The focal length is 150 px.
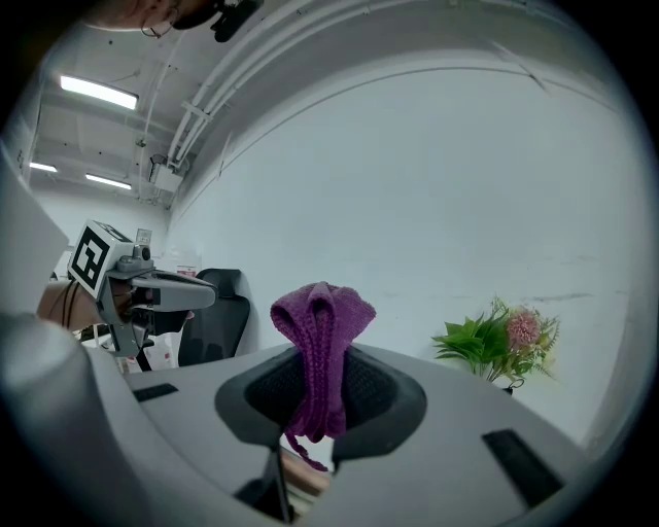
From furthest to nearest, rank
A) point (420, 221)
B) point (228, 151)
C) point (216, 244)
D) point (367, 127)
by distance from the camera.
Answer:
point (228, 151) → point (216, 244) → point (367, 127) → point (420, 221)

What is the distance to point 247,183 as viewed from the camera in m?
0.897

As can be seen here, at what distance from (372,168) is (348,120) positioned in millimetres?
330

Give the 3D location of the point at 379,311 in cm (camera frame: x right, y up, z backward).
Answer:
(15.2, -13.9, -43.4)

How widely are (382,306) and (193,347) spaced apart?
3.327 feet

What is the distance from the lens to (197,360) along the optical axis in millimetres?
621

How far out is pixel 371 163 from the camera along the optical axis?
48.8 cm

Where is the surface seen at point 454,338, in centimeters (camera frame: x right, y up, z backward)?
(25.7, -15.0, -24.6)

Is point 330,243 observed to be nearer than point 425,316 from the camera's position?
No

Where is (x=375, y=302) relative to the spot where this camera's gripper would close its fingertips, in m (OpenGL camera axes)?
(0.148, -0.060, -0.337)

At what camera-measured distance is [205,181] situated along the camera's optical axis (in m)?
1.467

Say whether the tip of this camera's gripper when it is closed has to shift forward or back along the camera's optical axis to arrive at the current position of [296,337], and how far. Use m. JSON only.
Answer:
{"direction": "back", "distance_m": 0.020}

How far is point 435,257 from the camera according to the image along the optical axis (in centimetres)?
37.0

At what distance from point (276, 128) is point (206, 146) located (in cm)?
229.0

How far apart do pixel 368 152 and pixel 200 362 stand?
1278mm

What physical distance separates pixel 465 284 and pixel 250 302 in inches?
34.65

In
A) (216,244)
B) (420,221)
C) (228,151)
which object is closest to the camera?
(420,221)

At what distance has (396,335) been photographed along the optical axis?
401mm

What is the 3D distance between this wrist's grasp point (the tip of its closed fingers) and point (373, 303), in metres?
0.374

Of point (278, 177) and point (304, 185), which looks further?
point (278, 177)

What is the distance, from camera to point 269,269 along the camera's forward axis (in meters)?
0.691

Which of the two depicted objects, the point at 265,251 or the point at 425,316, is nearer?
the point at 425,316

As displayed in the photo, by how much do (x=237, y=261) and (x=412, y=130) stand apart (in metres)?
1.055

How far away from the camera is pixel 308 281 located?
0.573 m

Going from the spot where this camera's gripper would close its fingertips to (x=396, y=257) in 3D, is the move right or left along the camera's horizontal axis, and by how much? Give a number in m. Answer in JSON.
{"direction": "right", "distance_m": 0.205}

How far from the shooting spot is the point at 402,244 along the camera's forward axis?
419mm

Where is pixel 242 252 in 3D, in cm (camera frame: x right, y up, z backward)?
(-48.9, 6.7, -82.6)
